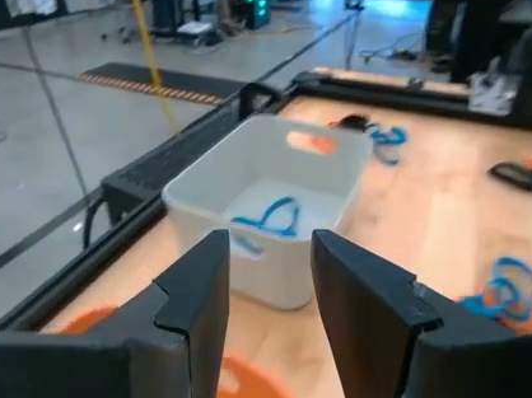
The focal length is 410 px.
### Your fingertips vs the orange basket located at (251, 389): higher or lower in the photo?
higher

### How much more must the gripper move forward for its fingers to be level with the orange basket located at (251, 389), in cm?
6.4 cm

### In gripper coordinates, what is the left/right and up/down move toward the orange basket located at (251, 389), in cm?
0.1 cm left, 11.4 cm down

